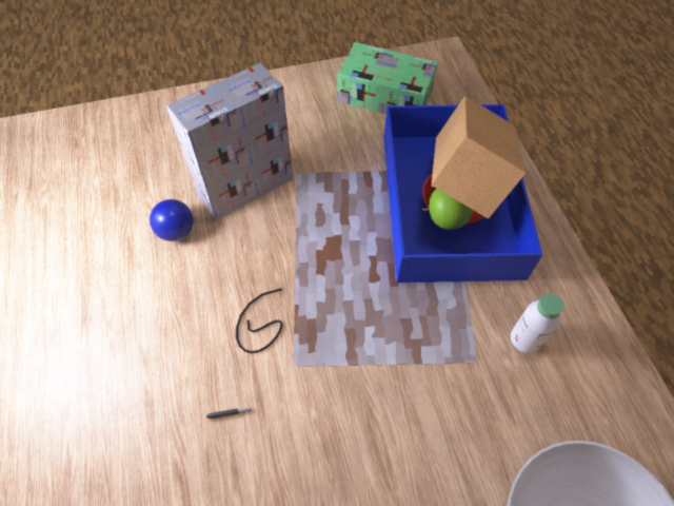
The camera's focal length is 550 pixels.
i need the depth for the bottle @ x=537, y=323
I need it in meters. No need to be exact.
0.71
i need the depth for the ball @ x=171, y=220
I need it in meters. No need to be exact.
0.83
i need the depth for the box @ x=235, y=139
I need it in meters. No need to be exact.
0.79
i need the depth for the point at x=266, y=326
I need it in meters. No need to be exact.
0.80
